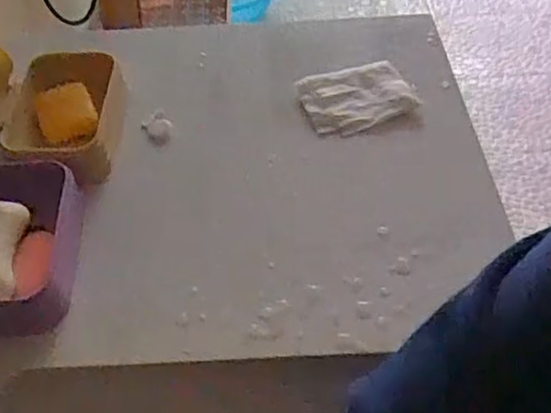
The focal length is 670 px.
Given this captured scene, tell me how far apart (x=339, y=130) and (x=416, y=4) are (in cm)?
185.1

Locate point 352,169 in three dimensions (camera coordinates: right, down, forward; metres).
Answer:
(0.062, -0.030, 0.542)

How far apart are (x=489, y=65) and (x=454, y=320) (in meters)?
1.841

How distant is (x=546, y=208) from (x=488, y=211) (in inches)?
46.81

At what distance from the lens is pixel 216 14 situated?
45.82 inches

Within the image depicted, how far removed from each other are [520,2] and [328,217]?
6.426ft

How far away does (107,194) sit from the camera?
1.700 ft

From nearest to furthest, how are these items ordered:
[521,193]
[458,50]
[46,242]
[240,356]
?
[240,356] < [46,242] < [521,193] < [458,50]

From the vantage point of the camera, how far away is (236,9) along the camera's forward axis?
6.820ft

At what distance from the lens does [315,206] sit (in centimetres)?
51.7

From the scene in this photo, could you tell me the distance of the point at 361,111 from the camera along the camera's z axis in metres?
0.587

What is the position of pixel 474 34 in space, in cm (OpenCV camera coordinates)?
(61.6, -53.3, 209.6)

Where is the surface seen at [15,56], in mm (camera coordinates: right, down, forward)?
(-297, -172, 751)

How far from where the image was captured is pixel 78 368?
0.431 meters

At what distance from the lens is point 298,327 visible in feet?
1.485

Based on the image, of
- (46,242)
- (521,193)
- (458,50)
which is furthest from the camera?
(458,50)

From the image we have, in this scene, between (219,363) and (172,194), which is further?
(172,194)

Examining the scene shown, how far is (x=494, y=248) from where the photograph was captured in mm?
494

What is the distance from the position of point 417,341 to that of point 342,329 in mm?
133

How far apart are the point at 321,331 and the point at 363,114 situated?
216 mm

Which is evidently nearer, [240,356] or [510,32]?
[240,356]

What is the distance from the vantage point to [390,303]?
462mm
